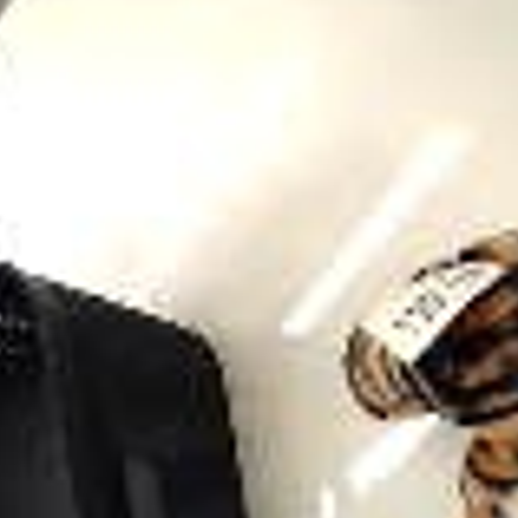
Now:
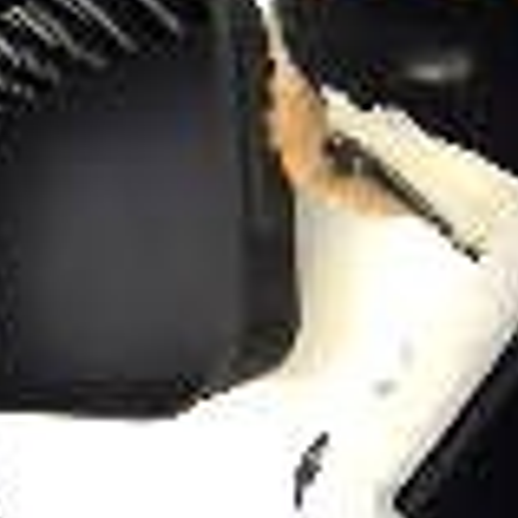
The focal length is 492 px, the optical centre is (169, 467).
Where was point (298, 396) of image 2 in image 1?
out of view
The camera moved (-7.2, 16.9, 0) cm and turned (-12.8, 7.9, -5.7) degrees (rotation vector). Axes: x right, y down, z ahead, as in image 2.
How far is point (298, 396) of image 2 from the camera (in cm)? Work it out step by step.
In image 1: out of view, so can't triangulate
Depth by eye ≈ 32.0 cm
